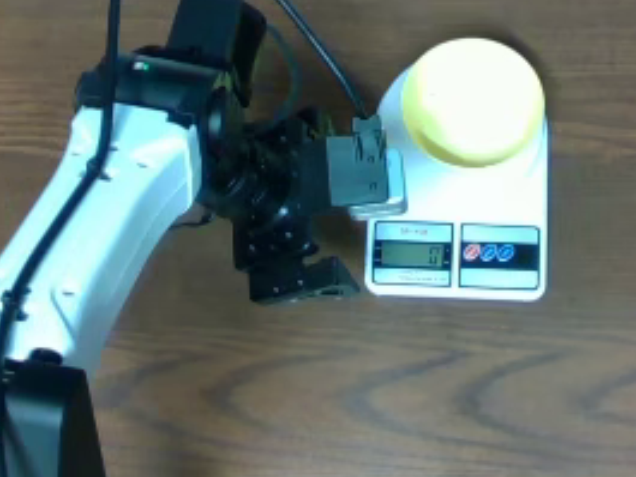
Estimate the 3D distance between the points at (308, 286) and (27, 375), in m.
0.326
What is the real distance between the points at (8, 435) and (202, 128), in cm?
21.9
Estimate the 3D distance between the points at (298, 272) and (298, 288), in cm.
1.2
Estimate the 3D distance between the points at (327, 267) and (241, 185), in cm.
8.9
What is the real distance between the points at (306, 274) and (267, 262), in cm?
2.8
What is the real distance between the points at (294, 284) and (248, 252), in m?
0.039
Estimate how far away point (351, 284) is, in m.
0.793
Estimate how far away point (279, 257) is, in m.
0.742
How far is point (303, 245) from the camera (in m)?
0.734
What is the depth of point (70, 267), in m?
0.496
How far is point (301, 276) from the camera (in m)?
0.754
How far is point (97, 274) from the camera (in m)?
0.502
